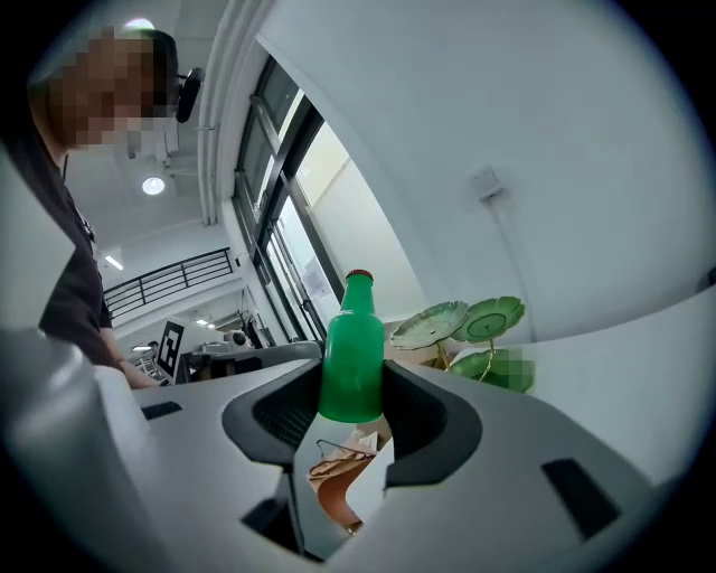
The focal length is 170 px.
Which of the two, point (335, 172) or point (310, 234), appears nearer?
point (335, 172)

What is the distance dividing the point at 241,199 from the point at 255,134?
1.59 meters

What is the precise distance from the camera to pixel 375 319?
106 millimetres

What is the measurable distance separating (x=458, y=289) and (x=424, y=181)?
412mm

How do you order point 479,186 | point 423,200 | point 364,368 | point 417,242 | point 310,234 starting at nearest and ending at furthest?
point 364,368 < point 479,186 < point 423,200 < point 417,242 < point 310,234

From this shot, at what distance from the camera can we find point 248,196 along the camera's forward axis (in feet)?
9.28

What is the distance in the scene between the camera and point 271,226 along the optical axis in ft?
7.39

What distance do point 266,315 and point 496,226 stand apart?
12.878 ft

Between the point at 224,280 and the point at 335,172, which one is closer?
the point at 335,172

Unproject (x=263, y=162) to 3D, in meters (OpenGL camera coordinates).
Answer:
(-1.422, 1.861, -2.168)

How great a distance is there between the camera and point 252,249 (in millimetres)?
3347

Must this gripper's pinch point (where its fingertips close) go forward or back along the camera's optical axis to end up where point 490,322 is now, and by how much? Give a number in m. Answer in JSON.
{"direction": "forward", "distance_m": 0.246}

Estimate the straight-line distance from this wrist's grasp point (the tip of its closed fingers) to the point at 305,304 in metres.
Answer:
2.20

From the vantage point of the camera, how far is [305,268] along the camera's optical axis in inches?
77.71

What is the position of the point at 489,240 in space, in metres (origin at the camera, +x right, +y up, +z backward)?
(0.440, 0.130, -0.450)

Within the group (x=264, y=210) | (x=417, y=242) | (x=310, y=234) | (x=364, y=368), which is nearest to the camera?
(x=364, y=368)

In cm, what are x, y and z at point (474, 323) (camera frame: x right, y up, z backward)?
(33.0, -11.9, -39.2)

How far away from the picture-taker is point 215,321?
3.65m

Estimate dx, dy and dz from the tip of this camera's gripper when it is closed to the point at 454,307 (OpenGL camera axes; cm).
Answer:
(22.3, -0.5, -21.7)

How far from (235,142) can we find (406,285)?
4.00 m

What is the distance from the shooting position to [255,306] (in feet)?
11.17

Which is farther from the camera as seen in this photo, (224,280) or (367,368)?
(224,280)

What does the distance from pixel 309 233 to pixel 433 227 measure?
1.28m

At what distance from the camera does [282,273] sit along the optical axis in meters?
2.56

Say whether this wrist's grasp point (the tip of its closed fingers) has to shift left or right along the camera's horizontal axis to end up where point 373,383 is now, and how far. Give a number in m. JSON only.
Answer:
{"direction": "right", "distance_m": 0.019}

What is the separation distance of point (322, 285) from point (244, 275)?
2.67 m

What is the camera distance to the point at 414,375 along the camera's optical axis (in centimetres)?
8.1
